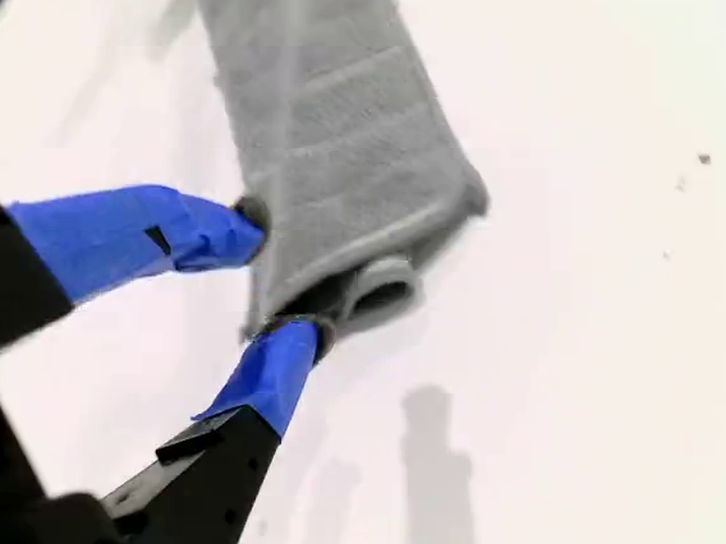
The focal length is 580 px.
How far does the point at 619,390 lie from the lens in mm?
170

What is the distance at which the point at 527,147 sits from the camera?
20.7 centimetres

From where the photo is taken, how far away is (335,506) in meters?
0.220

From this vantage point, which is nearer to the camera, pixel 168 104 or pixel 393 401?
pixel 393 401

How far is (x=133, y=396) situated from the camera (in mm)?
312

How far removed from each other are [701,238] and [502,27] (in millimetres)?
111

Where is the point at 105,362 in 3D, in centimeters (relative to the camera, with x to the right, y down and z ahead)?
(-15.0, 5.3, 33.5)

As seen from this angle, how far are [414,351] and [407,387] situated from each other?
13 millimetres

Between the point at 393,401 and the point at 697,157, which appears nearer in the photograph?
the point at 697,157

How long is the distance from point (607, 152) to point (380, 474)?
0.446ft

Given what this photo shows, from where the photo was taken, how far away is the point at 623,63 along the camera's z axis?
19.2 centimetres

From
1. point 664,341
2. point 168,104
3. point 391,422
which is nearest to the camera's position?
point 664,341

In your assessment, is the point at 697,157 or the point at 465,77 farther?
the point at 465,77

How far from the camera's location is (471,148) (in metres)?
0.222

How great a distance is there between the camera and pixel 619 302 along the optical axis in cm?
17.6

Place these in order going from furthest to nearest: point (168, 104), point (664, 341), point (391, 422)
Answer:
1. point (168, 104)
2. point (391, 422)
3. point (664, 341)

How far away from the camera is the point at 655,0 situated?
190 mm

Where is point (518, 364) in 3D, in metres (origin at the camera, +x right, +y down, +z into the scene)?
(0.051, 0.030, 0.190)

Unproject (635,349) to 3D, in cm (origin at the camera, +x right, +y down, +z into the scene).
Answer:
(7.9, 2.2, 17.0)

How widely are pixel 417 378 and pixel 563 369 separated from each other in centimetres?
5.3

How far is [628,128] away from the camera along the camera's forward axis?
186mm

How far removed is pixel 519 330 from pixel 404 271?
0.048 metres

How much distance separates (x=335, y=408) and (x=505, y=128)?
12.6cm
